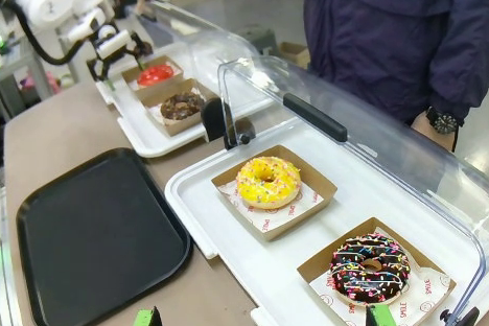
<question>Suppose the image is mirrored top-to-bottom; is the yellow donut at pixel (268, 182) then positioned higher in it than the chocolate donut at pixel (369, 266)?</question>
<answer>no</answer>
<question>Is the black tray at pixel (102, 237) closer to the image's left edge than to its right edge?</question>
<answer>yes</answer>
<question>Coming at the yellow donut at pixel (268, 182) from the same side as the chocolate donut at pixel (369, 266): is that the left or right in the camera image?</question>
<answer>right</answer>
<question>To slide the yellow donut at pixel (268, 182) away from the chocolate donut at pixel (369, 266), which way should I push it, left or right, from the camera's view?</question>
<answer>left</answer>
